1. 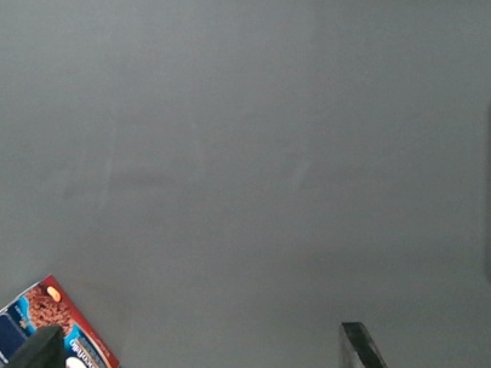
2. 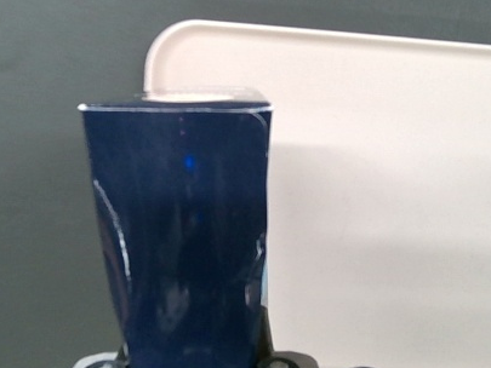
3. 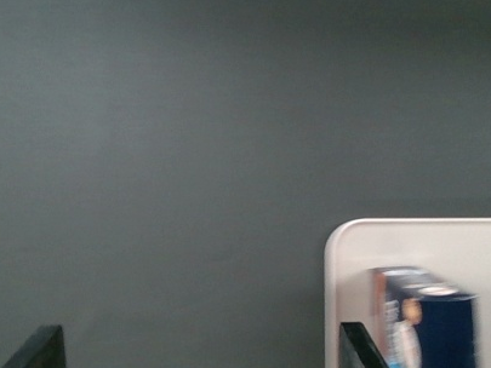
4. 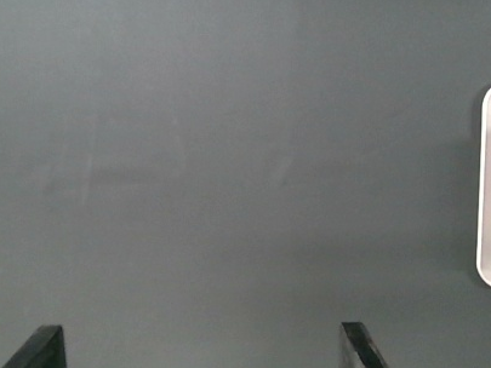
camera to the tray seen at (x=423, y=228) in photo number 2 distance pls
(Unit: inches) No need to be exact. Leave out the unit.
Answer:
14
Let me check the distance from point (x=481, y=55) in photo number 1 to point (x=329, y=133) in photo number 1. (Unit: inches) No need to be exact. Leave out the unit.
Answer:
8
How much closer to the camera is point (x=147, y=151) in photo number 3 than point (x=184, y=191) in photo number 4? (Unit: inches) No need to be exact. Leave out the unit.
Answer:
5
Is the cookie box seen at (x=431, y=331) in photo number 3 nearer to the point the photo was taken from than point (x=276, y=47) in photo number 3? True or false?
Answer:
True.
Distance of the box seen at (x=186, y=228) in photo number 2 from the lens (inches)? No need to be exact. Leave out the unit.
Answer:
4
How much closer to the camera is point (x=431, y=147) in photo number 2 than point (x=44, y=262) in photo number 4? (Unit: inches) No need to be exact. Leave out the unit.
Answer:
10
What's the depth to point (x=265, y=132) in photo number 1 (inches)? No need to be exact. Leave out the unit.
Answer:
23
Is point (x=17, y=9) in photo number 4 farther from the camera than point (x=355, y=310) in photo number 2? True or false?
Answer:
True.
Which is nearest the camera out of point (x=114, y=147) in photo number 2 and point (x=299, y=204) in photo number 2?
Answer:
point (x=114, y=147) in photo number 2
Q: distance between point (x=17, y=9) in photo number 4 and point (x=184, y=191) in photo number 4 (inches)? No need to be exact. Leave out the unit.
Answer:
12
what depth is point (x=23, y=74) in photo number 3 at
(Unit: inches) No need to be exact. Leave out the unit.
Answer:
19
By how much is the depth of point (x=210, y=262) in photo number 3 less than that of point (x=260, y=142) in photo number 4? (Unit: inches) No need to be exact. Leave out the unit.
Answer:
5
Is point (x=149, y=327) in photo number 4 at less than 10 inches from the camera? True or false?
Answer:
False.
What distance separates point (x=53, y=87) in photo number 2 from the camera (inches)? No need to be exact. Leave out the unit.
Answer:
13
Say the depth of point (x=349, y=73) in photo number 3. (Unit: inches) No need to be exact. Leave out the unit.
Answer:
19
